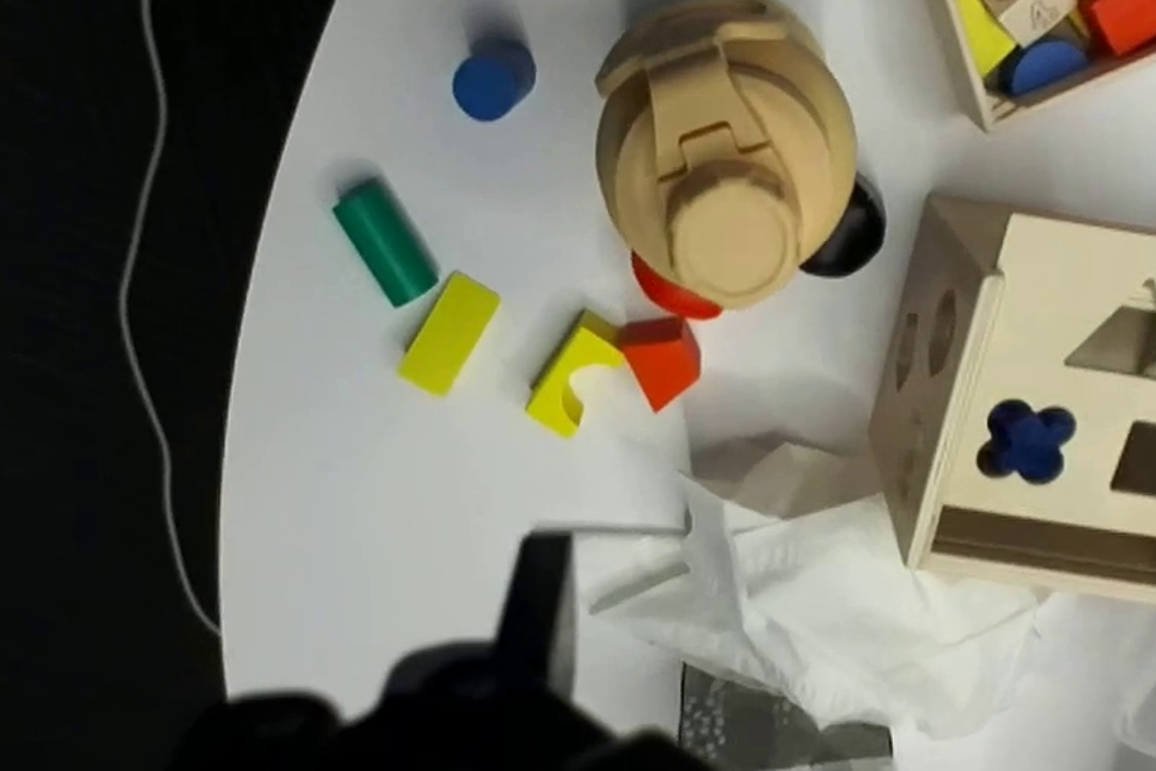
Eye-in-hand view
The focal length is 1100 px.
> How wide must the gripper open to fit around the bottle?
8.7 cm
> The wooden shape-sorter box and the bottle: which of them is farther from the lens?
the wooden shape-sorter box
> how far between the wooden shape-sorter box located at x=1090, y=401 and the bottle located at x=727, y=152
23.5 cm
